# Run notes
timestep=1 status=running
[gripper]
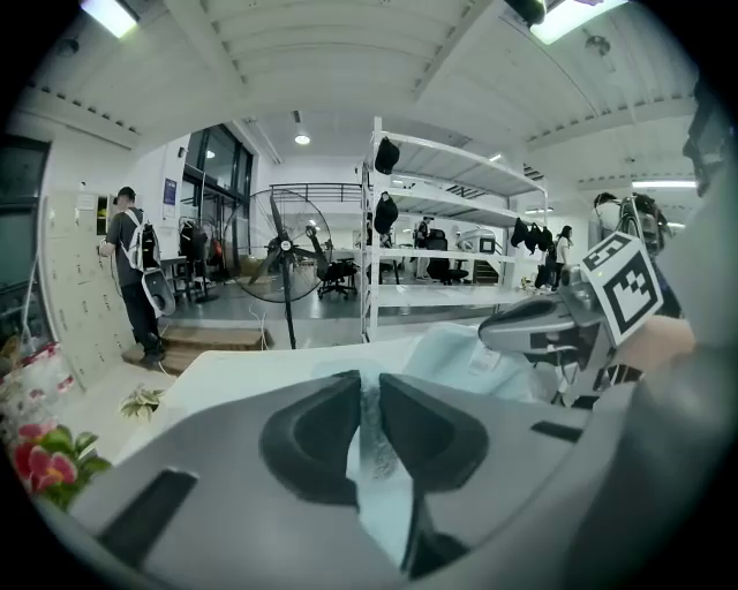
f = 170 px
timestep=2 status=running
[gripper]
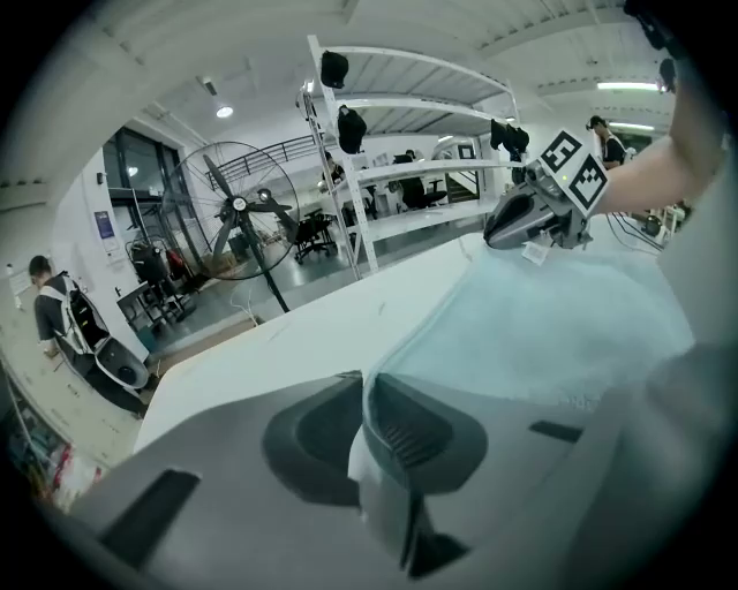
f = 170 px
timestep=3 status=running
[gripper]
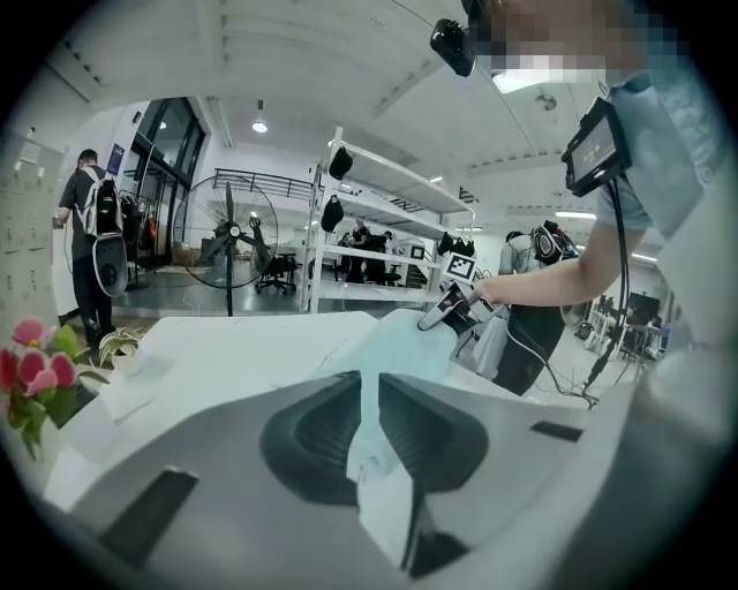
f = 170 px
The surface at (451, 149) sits 7 feet from the camera.
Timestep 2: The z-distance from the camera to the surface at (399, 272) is 1 foot.
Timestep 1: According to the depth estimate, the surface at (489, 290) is 6 feet from the camera.
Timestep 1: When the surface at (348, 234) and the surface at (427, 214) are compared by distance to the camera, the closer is the surface at (427, 214).
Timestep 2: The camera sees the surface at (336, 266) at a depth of 6 feet.
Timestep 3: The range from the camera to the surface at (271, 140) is 15 feet.
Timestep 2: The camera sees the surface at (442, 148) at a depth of 4 feet.
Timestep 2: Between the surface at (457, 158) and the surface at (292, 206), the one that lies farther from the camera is the surface at (457, 158).
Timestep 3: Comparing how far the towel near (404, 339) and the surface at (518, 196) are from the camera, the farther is the surface at (518, 196).
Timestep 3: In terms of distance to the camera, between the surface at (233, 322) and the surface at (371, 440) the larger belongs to the surface at (233, 322).
